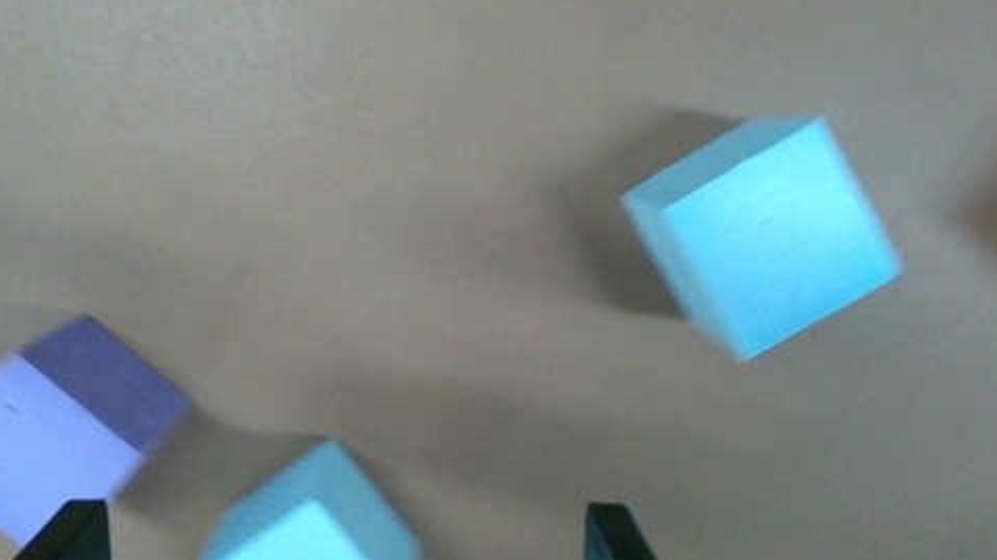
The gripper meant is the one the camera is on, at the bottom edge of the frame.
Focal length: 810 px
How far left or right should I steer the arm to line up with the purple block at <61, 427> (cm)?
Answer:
11 cm left
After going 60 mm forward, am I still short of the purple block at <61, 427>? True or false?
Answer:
true
